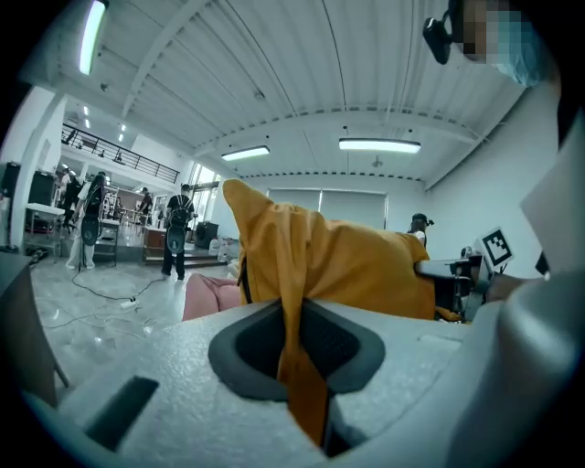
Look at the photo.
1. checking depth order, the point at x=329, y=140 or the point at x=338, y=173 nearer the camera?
point at x=329, y=140
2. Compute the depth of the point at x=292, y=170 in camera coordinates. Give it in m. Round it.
3.7
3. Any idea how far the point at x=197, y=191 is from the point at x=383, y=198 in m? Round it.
7.1
